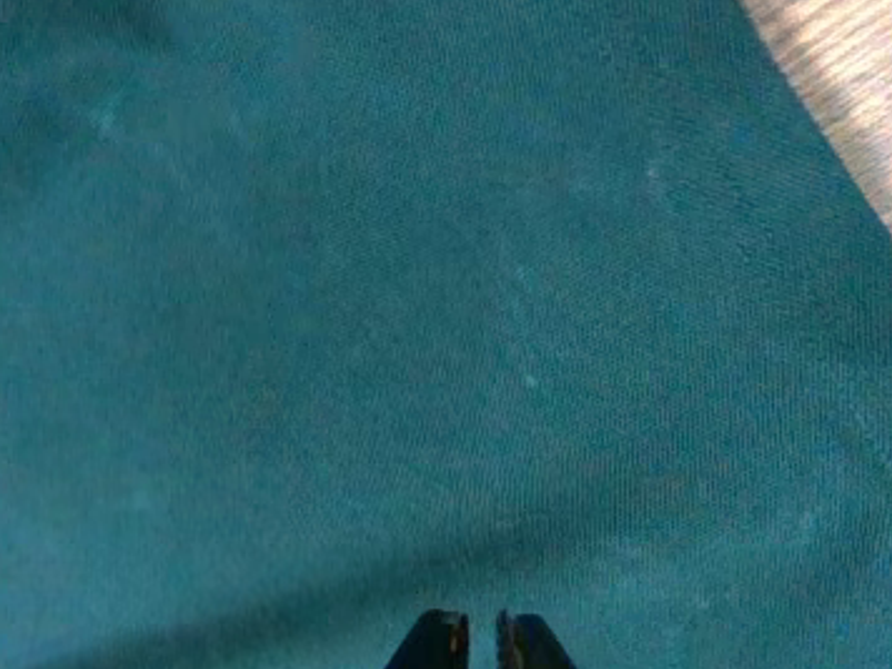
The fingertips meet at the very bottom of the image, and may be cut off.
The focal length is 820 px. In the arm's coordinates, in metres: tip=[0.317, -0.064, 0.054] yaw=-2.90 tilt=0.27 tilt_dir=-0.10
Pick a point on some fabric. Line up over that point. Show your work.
Fabric: pixel (306, 289)
Spot straight below the gripper: (569, 424)
Gap right in the picture: about -0.052 m
Gap up in the picture: about 0.022 m
Picture right, in the arm's axes = (cos(yaw), sin(yaw)) = (cos(-2.90), sin(-2.90)) = (-0.971, -0.239)
Picture up, in the arm's axes = (-sin(yaw), cos(yaw)) = (0.239, -0.971)
Move = gap right * picture right + gap up * picture up = -0.052 * (-0.971, -0.239) + 0.022 * (0.239, -0.971) = (0.056, -0.009) m
Target = tip + move = (0.317, -0.064) + (0.056, -0.009) = (0.373, -0.073) m
Length of the move = sqrt(0.056^2 + (-0.009)^2) = 0.057 m
Lined up before the move (within 0.02 m)? 0.057 >= 0.02, so no
